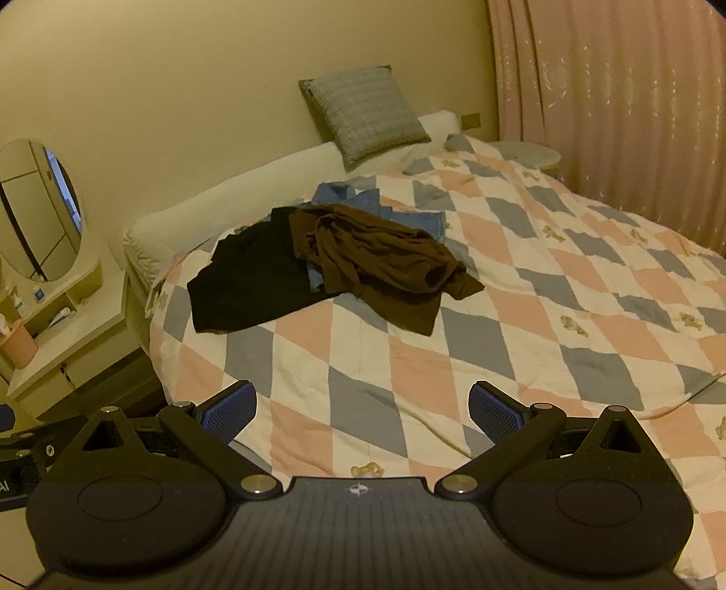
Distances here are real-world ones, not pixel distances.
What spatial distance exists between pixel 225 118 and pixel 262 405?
1.026m

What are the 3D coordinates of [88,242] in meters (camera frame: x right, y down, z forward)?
(-1.001, -0.249, 0.918)

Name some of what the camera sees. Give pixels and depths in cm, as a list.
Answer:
- grey cushion (363, 111): 113.1 cm
- crumpled brown garment (386, 263): 70.0 cm
- black garment (249, 285): 75.0 cm

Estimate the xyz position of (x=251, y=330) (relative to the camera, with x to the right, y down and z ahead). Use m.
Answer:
(-0.242, 0.043, 0.703)

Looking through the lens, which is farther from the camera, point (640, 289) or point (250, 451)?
point (640, 289)

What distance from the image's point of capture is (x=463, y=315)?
699 mm

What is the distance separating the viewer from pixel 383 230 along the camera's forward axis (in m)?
0.711

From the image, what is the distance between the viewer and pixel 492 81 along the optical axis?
63.71 inches

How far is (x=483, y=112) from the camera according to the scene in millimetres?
1699

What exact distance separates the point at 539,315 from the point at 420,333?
0.268 metres

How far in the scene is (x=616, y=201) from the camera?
4.545 feet

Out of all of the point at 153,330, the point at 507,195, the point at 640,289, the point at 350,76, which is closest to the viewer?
the point at 640,289

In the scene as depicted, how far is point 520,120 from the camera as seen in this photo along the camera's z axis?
63.83 inches

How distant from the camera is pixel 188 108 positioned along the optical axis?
93.0cm

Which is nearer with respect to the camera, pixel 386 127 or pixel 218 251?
pixel 218 251

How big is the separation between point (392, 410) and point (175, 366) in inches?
19.44

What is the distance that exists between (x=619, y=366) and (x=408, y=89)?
1.477m

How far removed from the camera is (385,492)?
2.19 inches
